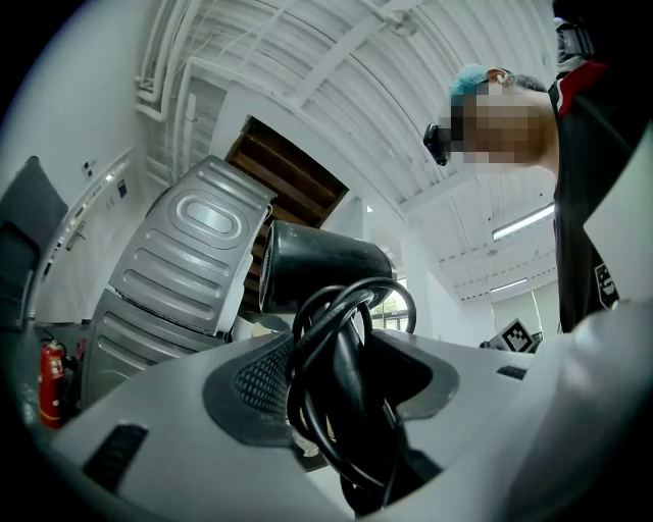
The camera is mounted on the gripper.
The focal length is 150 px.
<question>Work out how far pixel (410, 199) is from the camera's viewpoint.</question>
<answer>The camera sees pixel (410, 199) at a depth of 5.9 feet.</answer>
<question>How far from the camera would you say pixel (310, 160) is?</question>
<answer>The distance between the lens and pixel (310, 160) is 5.0 feet.</answer>
<question>How far off is pixel (347, 176) from whoever took this picture?</question>
<answer>The range from the camera to pixel (347, 176) is 4.7 feet.</answer>
<question>Taking depth into account, what's the distance between pixel (347, 176) and pixel (336, 169)?</question>
<answer>In the real scene, pixel (347, 176) and pixel (336, 169) are separated by 0.4 feet, point to point.</answer>
